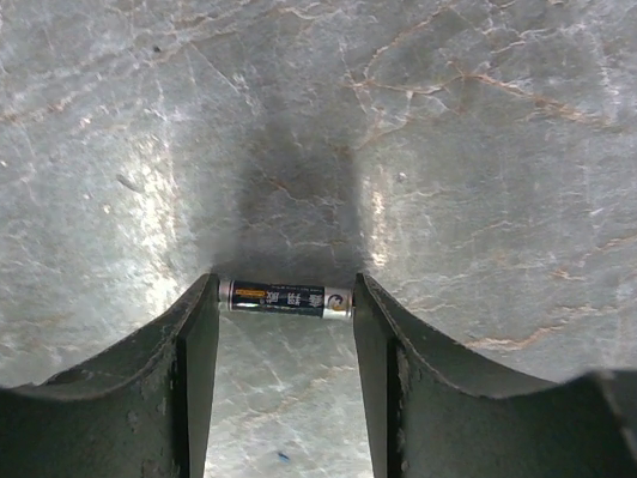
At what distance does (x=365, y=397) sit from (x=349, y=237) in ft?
0.161

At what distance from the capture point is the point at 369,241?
0.152 m

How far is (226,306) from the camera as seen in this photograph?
0.150m

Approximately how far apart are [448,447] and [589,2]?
139 millimetres

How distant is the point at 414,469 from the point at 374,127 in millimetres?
97

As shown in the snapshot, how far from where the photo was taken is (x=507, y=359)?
16.5cm

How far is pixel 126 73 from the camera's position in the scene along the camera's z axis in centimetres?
13.5

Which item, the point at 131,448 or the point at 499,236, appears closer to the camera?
the point at 131,448

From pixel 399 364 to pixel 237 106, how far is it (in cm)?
9.0

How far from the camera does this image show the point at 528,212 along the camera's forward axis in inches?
6.05

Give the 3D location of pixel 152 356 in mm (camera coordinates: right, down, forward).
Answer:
(-31, 22, 86)

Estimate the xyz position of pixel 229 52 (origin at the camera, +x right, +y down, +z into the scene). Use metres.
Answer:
(-0.026, -0.055, 0.136)

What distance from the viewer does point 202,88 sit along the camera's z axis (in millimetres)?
137

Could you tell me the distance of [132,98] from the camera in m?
0.137

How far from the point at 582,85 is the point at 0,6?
0.175 metres

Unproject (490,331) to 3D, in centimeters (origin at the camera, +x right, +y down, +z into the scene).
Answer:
(5.8, 3.1, 16.2)

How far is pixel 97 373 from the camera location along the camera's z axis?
0.250 ft

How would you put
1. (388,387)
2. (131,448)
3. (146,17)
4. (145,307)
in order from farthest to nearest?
1. (145,307)
2. (146,17)
3. (388,387)
4. (131,448)

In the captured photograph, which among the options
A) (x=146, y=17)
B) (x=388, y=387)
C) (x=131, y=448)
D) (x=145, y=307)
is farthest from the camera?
(x=145, y=307)

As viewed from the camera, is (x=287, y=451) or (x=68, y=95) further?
(x=287, y=451)

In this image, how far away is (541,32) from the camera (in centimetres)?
14.1

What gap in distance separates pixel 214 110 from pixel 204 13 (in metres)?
0.028
